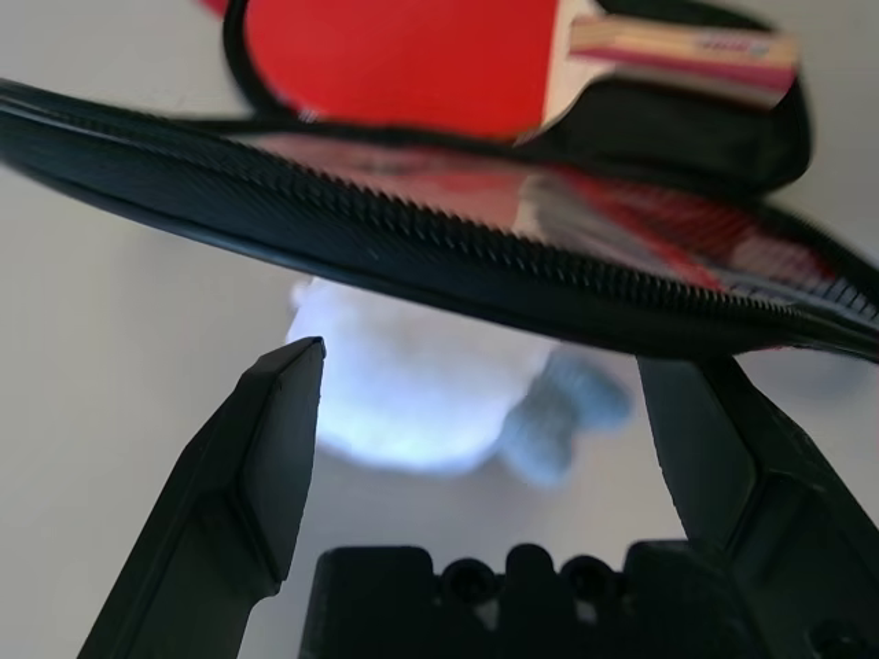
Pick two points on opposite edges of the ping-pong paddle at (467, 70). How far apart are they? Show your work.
Real size ≈ 25.0 cm
Edge pixels: (254, 70), (794, 70)
Size in pixels = 794 − 254 = 540 px
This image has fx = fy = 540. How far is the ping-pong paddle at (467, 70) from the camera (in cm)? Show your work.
Depth = focal length × real size / size in pixels = 540 × 25.0 / 540 = 25.0 cm
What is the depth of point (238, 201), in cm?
7.7
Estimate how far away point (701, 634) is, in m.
0.055
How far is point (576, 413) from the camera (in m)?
0.204
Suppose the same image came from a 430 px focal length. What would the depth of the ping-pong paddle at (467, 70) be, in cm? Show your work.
Depth = focal length × real size / size in pixels = 430 × 25.0 / 540 = 19.9 cm
